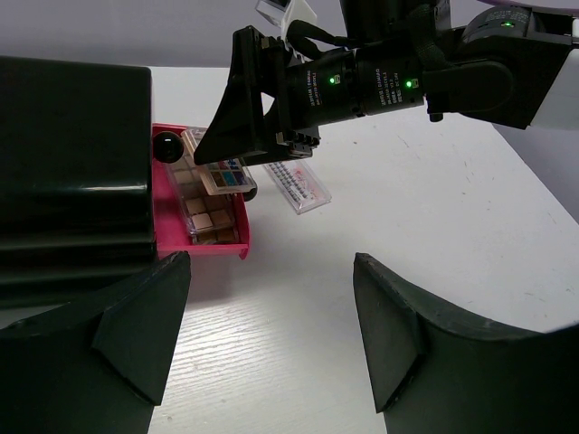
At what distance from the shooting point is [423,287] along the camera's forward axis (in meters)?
0.51

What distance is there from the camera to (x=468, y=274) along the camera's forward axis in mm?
540

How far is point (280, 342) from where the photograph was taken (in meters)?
0.41

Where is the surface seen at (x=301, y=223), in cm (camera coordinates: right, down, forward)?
(2.8, 0.5, 51.8)

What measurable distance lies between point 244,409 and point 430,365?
348 millimetres

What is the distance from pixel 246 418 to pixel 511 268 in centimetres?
47.3

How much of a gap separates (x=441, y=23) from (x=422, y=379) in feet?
0.84

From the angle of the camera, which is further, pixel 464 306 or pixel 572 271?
pixel 572 271

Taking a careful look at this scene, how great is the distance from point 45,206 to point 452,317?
27.6 centimetres

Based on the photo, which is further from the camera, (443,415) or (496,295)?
(496,295)

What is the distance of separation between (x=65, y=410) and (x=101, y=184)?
224 millimetres

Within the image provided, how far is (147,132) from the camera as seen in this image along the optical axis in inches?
11.87

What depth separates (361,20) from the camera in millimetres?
253

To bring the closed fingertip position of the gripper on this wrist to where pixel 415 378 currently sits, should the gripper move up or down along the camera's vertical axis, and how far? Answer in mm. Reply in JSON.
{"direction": "down", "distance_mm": 18}

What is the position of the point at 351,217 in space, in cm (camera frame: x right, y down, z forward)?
(10.6, -0.5, 54.7)

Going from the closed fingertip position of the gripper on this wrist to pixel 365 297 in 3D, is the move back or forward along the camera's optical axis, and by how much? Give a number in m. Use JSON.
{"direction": "back", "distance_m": 0.026}

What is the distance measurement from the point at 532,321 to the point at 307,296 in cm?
34.7

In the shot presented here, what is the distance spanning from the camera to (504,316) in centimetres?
51.1

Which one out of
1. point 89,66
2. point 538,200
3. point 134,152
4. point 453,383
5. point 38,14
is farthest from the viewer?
point 538,200

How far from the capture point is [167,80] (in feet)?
2.05

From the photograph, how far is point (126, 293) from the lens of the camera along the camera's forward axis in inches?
3.80

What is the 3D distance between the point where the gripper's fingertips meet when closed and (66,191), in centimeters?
19.0

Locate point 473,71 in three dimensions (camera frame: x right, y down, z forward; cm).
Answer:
(12.3, -9.6, 22.6)

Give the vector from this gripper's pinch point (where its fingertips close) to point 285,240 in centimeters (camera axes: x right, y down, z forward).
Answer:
(0.9, 1.2, 34.4)

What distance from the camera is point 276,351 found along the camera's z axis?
408 millimetres

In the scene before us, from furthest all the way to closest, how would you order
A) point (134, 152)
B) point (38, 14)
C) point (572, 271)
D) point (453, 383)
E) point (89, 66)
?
point (572, 271), point (38, 14), point (89, 66), point (134, 152), point (453, 383)
